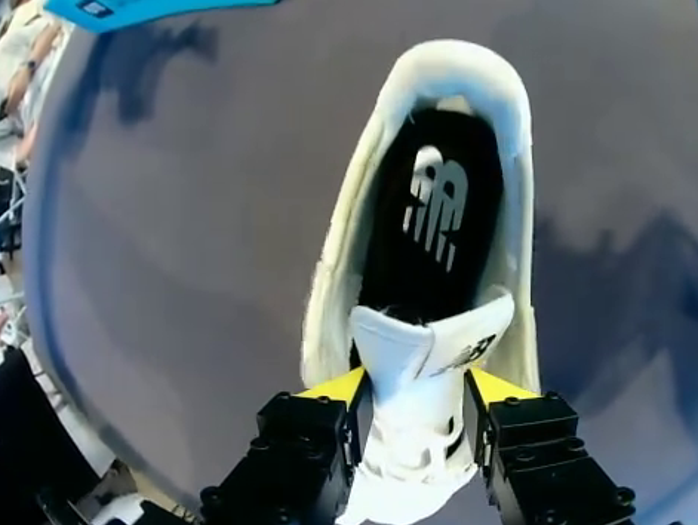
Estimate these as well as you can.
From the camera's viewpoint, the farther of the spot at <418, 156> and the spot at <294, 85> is the spot at <294, 85>.
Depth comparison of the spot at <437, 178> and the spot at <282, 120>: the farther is the spot at <282, 120>.
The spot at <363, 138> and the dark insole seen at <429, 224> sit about 6.0 cm from each other.
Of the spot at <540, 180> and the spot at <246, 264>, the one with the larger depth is the spot at <246, 264>.
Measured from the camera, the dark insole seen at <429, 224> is 14.9 cm away.
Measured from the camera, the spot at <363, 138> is 10.7 cm away.
